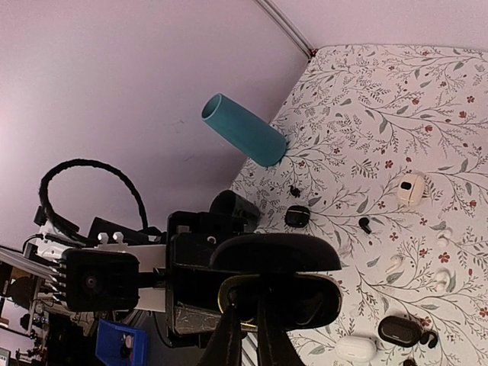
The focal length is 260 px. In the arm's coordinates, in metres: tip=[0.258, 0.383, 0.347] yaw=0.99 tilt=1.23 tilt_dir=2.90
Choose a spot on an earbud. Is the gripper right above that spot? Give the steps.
Earbud: pixel (429, 335)
Where the gripper would land: (251, 315)
Offset right in the picture: about 0.027 m
Offset up in the picture: about -0.034 m
Picture right, in the arm's axes = (cos(yaw), sin(yaw)) = (cos(0.99), sin(0.99)) = (0.549, 0.836)
Picture up, in the arm's axes = (-sin(yaw), cos(yaw)) = (-0.836, 0.549)
Move = offset right * picture right + offset up * picture up = 0.027 * (0.549, 0.836) + (-0.034) * (-0.836, 0.549) = (0.043, 0.004) m
New position = tip + move = (0.258, 0.383) + (0.043, 0.004) = (0.301, 0.387) m
Distance to move = sqrt(0.043^2 + 0.004^2) = 0.043 m
Lined up (within 0.02 m)? 0.043 >= 0.02, so no
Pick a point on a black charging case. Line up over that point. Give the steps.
Black charging case: pixel (402, 332)
Where the gripper would land: (251, 315)
Offset right in the picture: about -0.009 m (as if seen from straight overhead; perspective puts the point's pixel right of the landing spot)
Offset up in the picture: about -0.017 m
Picture right, in the arm's axes = (cos(yaw), sin(yaw)) = (cos(0.99), sin(0.99)) = (0.549, 0.836)
Picture up, in the arm's axes = (-sin(yaw), cos(yaw)) = (-0.836, 0.549)
Move = offset right * picture right + offset up * picture up = -0.009 * (0.549, 0.836) + (-0.017) * (-0.836, 0.549) = (0.009, -0.017) m
New position = tip + move = (0.258, 0.383) + (0.009, -0.017) = (0.267, 0.366) m
Distance to move = sqrt(0.009^2 + (-0.017)^2) = 0.019 m
Lined up already (within 0.02 m)? 0.019 < 0.02, so yes
